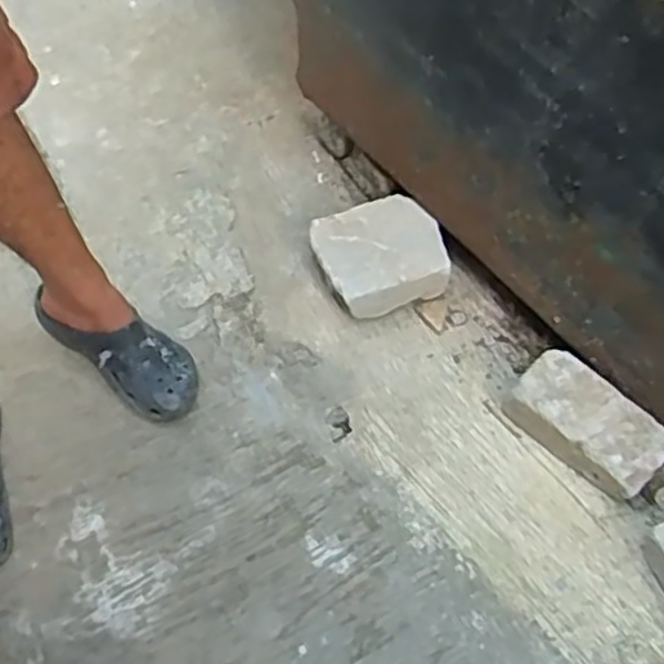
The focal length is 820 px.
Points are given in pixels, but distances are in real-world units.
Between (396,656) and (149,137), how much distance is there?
0.88 m

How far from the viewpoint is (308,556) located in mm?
986

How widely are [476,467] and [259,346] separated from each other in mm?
336

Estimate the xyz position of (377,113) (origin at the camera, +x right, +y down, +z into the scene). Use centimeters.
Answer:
(6.2, -29.7, 113.5)

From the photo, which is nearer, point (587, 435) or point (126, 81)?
point (587, 435)

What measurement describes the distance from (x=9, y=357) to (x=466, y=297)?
0.65 metres

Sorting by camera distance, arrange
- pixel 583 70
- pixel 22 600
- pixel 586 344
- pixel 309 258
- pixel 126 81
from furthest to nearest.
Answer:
pixel 126 81 > pixel 309 258 > pixel 586 344 > pixel 22 600 > pixel 583 70

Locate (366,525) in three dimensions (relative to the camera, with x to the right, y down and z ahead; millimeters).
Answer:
(42, 238, 1011)

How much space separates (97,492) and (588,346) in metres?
0.65

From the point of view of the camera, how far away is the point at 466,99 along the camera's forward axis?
973 mm

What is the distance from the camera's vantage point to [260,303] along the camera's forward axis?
1.18m

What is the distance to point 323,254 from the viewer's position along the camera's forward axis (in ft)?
3.69

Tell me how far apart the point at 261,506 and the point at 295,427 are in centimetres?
11.7

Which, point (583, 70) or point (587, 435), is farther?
point (587, 435)

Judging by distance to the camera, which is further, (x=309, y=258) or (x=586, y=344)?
(x=309, y=258)

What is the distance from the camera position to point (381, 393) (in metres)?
1.12

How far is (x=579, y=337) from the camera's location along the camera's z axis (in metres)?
1.06

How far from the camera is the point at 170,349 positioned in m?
1.09

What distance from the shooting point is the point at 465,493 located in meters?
1.04

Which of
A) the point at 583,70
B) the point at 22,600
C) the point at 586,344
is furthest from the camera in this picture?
the point at 586,344

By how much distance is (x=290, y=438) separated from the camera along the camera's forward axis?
3.504 feet

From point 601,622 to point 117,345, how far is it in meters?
0.68

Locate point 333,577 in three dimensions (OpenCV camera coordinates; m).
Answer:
(0.002, 0.292, 0.975)
